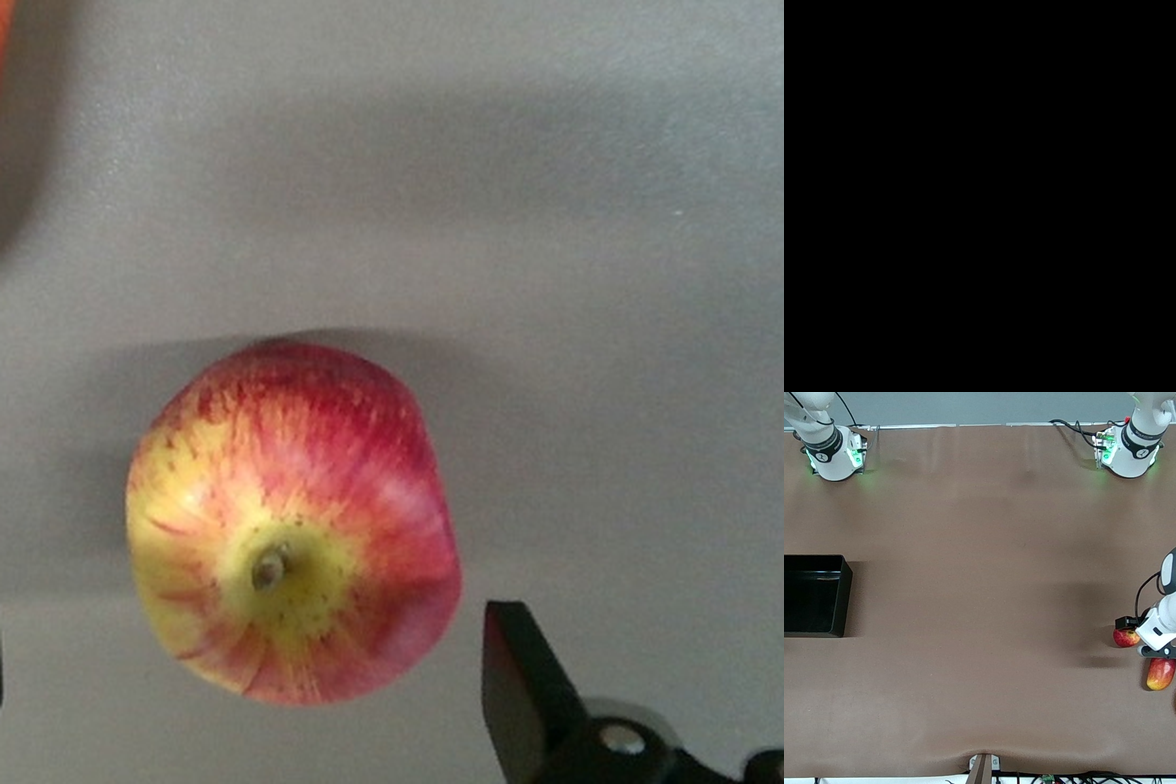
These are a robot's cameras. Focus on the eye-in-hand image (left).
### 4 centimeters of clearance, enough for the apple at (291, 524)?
no

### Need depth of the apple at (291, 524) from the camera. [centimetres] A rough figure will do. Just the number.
15

